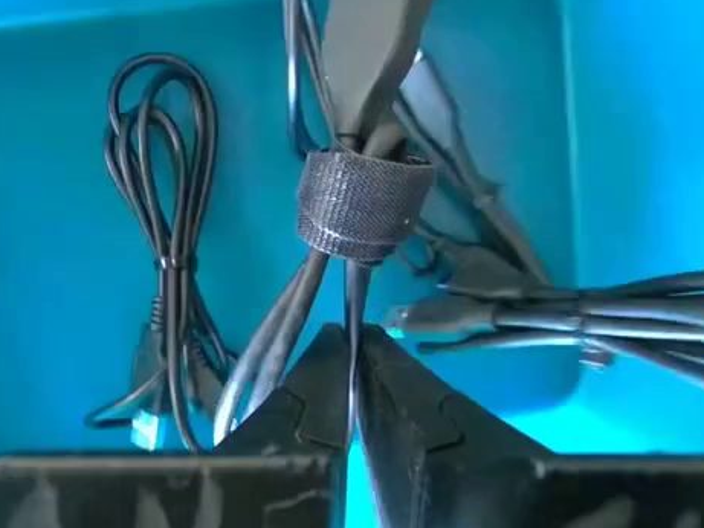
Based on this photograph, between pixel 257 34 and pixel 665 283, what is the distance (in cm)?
13.6

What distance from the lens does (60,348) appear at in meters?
0.163

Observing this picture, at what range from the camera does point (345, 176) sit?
0.262 ft

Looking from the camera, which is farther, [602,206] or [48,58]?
[602,206]

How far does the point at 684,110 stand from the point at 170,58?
14.9cm

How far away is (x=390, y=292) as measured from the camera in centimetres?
17.7

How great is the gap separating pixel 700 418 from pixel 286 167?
0.150 m

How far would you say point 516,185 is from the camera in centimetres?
18.5

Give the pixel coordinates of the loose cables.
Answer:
[555, 313]

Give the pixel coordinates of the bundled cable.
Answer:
[348,281]

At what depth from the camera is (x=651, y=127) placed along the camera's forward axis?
0.152 metres

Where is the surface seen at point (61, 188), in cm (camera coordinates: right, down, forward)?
(-9.6, -2.5, 15.6)

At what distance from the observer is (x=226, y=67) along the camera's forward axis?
0.160 m

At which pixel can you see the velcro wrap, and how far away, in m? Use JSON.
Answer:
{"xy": [359, 206], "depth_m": 0.080}

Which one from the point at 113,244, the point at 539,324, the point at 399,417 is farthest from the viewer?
the point at 113,244

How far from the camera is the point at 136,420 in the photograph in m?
0.151

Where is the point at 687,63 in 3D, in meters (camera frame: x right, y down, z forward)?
(0.088, -0.053, 0.137)

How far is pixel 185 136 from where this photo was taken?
0.517 ft

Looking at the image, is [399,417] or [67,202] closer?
[399,417]

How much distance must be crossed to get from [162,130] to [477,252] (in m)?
0.111
